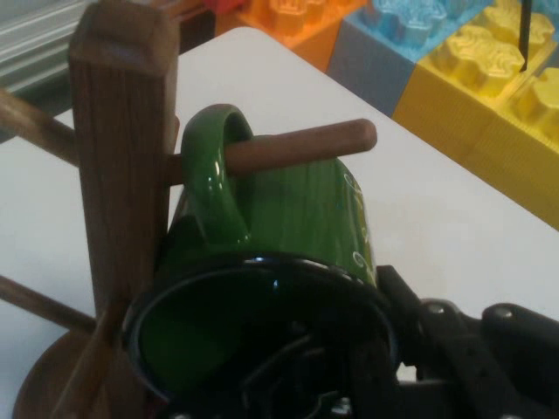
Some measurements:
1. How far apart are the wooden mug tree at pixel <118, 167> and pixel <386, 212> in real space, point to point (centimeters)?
Approx. 41.7cm
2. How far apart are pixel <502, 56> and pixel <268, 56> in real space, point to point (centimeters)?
Approx. 50.5cm
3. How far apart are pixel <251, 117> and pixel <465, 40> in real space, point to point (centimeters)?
Approx. 55.9cm
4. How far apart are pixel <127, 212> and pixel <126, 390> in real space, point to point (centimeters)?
Approx. 14.7cm
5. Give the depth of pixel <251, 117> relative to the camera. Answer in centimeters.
Approx. 61.3cm
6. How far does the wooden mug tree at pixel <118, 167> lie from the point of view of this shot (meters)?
Approx. 0.142m
